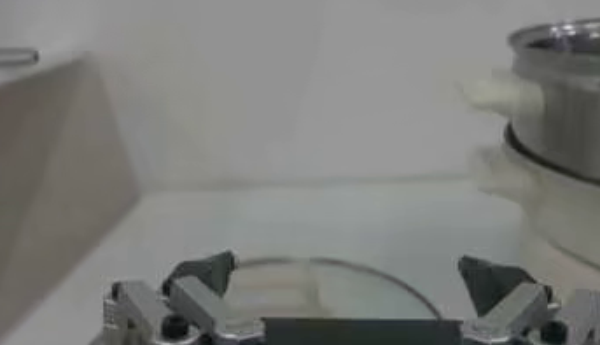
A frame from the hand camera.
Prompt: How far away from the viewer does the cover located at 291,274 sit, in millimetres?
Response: 577

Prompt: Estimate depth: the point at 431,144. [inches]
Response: 29.1

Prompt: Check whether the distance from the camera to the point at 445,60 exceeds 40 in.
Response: No.

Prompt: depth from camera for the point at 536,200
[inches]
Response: 15.3

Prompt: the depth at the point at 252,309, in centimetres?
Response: 53.0

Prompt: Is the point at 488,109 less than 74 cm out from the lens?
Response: Yes.

